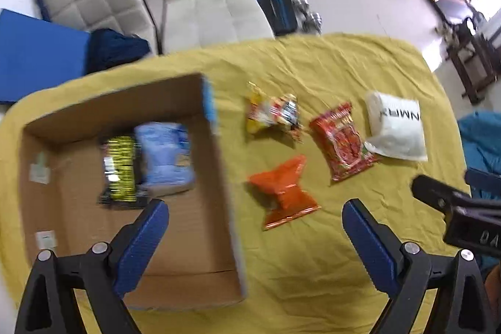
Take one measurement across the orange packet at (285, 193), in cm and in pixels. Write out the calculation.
Real size ≈ 7.8 cm
Endpoints: (275, 167), (295, 218)
Size in pixels = √((295 − 275)² + (218 − 167)²) = 55 px
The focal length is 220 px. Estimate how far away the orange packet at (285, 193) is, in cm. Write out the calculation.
Depth = focal length × real size ÷ size in pixels = 220 × 7.8 ÷ 55 = 31.2 cm
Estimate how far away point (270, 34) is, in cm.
76.0
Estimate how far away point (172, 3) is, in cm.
81.1
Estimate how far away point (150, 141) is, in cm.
27.1
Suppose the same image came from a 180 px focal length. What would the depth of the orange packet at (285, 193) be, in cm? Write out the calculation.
Depth = focal length × real size ÷ size in pixels = 180 × 7.8 ÷ 55 = 25.5 cm
